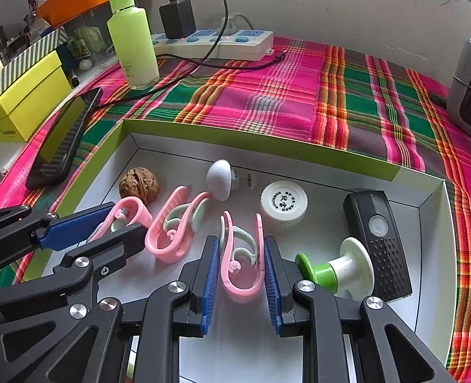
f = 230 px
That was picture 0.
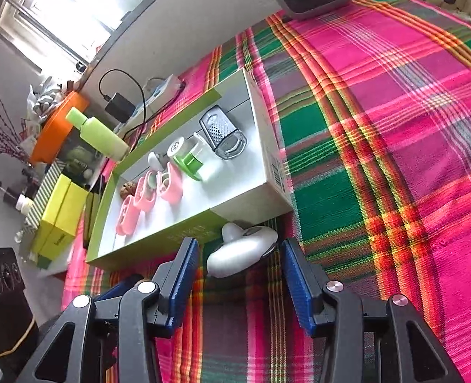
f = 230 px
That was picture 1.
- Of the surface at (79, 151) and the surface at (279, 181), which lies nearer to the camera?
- The surface at (279, 181) is closer to the camera.
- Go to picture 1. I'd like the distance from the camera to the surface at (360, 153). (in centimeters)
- Looks like 12.4 cm.
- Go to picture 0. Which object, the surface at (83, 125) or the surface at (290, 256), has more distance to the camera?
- The surface at (83, 125) is further.
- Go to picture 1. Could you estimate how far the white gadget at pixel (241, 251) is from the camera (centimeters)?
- 11.5 cm or so.
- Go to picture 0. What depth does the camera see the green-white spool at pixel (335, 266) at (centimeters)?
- Around 9.5 cm.
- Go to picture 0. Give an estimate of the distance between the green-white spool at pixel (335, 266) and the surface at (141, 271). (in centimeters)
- Around 11.1 cm, point to point.
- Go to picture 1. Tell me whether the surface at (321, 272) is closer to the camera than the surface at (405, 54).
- yes
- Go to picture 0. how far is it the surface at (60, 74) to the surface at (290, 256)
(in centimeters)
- Estimated: 46.3 cm.
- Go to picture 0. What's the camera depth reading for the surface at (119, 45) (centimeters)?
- Approximately 20.8 cm.
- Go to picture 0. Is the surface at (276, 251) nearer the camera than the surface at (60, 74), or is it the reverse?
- The surface at (276, 251).
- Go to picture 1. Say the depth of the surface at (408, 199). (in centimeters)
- It's 9.4 cm away.
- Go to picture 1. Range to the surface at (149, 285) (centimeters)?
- The surface at (149, 285) sits about 8.0 cm away.
